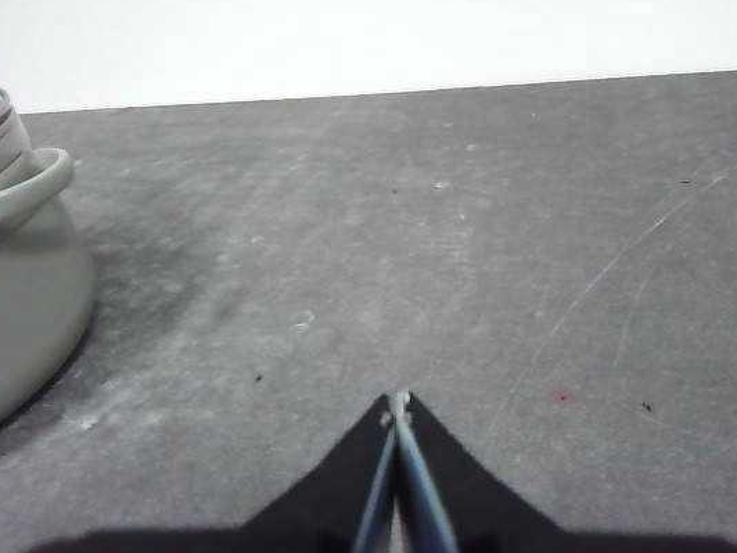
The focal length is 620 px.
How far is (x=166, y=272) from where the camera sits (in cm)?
45.4

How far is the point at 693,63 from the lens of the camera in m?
0.670

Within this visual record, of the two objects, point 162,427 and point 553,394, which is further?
point 162,427

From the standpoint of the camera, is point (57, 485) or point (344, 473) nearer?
point (344, 473)

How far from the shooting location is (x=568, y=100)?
2.149ft

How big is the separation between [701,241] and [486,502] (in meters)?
0.366

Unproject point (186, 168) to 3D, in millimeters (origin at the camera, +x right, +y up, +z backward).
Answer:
(-180, 107, -631)

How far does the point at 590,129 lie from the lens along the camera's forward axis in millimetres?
576

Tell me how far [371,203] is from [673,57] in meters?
0.409

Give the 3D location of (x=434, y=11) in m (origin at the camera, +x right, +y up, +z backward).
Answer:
(0.074, 0.296, -0.705)

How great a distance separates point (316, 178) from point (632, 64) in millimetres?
387

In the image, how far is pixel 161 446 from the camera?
30.5 cm

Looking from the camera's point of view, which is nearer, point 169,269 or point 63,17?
point 169,269

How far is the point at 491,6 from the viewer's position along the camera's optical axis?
0.688 m

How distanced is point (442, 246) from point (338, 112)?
1.148 ft

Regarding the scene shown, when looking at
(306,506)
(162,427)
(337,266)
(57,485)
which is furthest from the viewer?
(337,266)

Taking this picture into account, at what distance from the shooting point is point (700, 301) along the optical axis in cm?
33.8

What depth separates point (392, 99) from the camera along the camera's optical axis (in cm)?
74.3

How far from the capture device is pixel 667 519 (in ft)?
0.762

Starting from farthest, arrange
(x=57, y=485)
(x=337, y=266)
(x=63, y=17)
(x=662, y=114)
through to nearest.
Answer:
(x=63, y=17)
(x=662, y=114)
(x=337, y=266)
(x=57, y=485)

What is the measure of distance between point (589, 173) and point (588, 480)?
0.308 m

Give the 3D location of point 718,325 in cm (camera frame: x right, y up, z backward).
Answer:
(18.3, -2.5, -31.9)

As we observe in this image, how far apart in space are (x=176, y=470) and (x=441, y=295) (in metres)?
0.177
